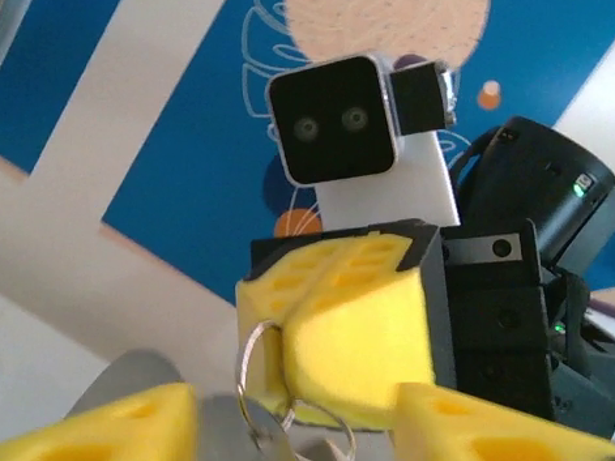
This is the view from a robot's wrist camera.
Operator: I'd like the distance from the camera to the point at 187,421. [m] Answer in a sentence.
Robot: The distance between the lens and the point at 187,421 is 0.086 m.
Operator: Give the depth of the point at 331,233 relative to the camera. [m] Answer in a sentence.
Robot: The point at 331,233 sits 0.186 m from the camera.
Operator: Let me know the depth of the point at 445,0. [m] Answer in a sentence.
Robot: Measured from the camera, the point at 445,0 is 0.599 m away.
